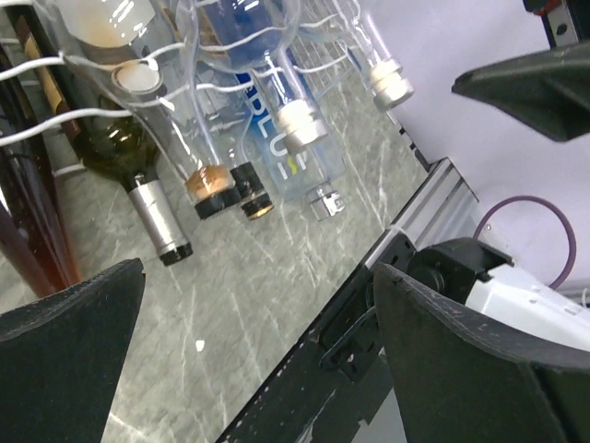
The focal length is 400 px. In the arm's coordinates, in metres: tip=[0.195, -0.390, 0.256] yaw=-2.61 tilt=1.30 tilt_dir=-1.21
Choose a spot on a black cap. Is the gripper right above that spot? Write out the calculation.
Black cap: pixel (221, 200)
Spot straight below the gripper: (122, 326)
Offset right in the picture ≈ 0.015 m
Offset up in the picture ≈ 0.059 m
Picture right, in the arm's axes = (cos(yaw), sin(yaw)) = (cos(-2.61), sin(-2.61)) = (-0.862, -0.507)
Picture up, in the arm's axes = (-sin(yaw), cos(yaw)) = (0.507, -0.862)
Move = offset right * picture right + offset up * picture up = 0.015 * (-0.862, -0.507) + 0.059 * (0.507, -0.862) = (0.017, -0.058) m
Target = tip + move = (0.195, -0.390) + (0.017, -0.058) = (0.212, -0.448) m
Distance to move = sqrt(0.017^2 + (-0.058)^2) = 0.060 m
Lined up (within 0.02 m)? 0.060 >= 0.02, so no
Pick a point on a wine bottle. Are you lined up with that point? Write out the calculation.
Wine bottle: pixel (2, 177)
Spot straight below the gripper: (122, 326)
Offset right in the picture ≈ -0.105 m
Offset up in the picture ≈ 0.085 m
Picture right, in the arm's axes = (cos(yaw), sin(yaw)) = (cos(-2.61), sin(-2.61)) = (-0.862, -0.507)
Picture up, in the arm's axes = (-sin(yaw), cos(yaw)) = (0.507, -0.862)
Move = offset right * picture right + offset up * picture up = -0.105 * (-0.862, -0.507) + 0.085 * (0.507, -0.862) = (0.134, -0.020) m
Target = tip + move = (0.195, -0.390) + (0.134, -0.020) = (0.329, -0.410) m
Distance to move = sqrt(0.134^2 + (-0.020)^2) = 0.135 m
Lined up (within 0.02 m)? 0.135 >= 0.02, so no
